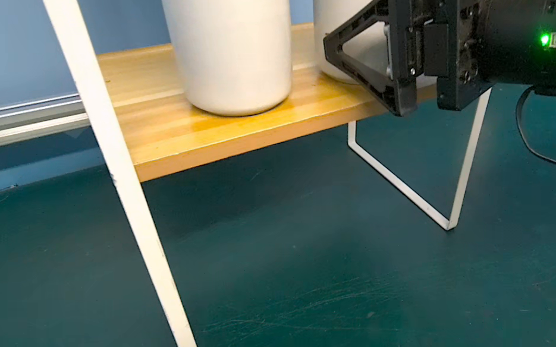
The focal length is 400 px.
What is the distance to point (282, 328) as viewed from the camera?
1.054 feet

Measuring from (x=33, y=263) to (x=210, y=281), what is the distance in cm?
17.1

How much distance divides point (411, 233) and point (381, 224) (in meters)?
0.032

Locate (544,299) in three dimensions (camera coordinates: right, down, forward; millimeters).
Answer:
(238, 105, 315)

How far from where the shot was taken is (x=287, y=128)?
0.854 ft

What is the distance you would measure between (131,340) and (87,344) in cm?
3.3

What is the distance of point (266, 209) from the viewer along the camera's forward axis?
17.47 inches

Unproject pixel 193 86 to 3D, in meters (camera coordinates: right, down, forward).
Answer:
(-0.049, -0.049, 0.266)

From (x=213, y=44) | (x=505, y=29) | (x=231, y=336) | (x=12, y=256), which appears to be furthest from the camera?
(x=12, y=256)

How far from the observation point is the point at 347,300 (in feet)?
1.100

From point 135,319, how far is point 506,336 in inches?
12.06

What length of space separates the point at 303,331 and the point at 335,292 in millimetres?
46

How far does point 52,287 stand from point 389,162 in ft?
1.223

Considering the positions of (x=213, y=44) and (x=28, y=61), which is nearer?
(x=213, y=44)

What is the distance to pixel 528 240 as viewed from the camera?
37.1cm

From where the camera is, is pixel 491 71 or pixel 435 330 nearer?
pixel 491 71

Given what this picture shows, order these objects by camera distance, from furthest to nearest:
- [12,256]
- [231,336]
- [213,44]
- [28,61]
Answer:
[28,61] > [12,256] > [231,336] > [213,44]

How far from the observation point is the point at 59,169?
543 millimetres

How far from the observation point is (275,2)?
0.241m

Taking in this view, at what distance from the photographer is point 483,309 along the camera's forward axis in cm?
31.3

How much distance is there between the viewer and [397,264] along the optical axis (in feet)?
1.188

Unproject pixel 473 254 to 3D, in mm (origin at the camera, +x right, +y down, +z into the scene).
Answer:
(193, 76, 363)

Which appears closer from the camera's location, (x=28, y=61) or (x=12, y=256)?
(x=12, y=256)
